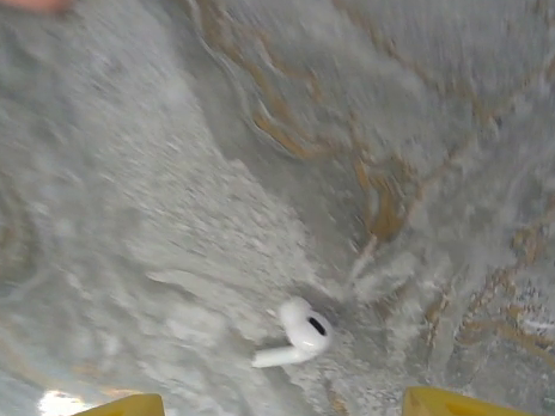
> Work out which of point x=163, y=141 and the loose earbud at x=302, y=334 is closer to the camera.
The loose earbud at x=302, y=334.
> How much greater is the camera distance to point x=7, y=384 than to point x=374, y=258?
2.6 cm.
> Need depth of point x=284, y=101 from the camera.
17.9 cm.
> Work out how far point x=187, y=245 is from the camera's viewpoint.
18.3 cm.
